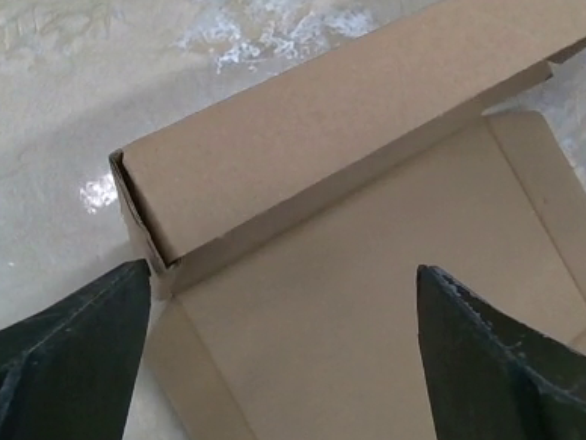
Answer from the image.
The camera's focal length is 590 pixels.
* **the box at (295, 433) depth estimate (cm):** 26.5
